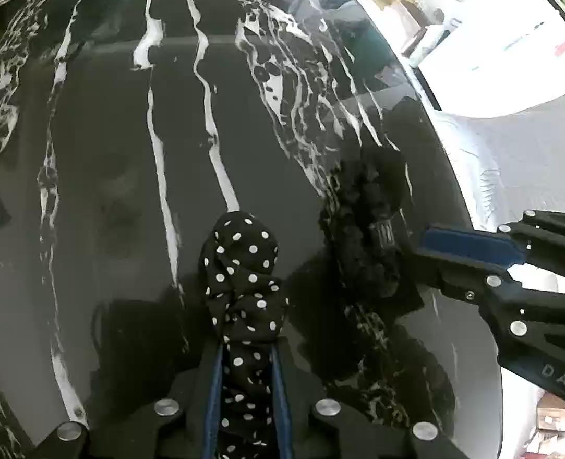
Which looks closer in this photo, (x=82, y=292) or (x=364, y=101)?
(x=82, y=292)

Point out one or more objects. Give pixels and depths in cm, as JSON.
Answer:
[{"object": "black marble table", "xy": [94, 182], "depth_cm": 12.6}, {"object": "polka-dot scrunchie", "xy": [243, 281], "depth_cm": 11.7}]

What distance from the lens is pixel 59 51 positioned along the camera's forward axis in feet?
0.449

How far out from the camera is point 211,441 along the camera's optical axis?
66 mm

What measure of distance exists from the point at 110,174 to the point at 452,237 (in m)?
0.171

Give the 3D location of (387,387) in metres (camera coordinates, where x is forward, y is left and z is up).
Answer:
(0.150, -0.058, -0.083)

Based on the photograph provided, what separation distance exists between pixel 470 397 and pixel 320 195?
0.174 m

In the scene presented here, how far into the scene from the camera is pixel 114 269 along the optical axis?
11.9 cm

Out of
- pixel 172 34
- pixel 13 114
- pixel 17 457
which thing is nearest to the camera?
pixel 17 457

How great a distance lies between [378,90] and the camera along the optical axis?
0.221m

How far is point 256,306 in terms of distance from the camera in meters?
0.112

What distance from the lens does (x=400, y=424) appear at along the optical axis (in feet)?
0.483

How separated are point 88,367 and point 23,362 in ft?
0.101

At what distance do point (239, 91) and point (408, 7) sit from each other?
199.1cm

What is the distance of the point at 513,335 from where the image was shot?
9.0 centimetres

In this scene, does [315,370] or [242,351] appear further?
[315,370]

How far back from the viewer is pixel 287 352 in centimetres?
10.5

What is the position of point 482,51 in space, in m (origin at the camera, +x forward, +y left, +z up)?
(1.164, -0.996, 0.880)
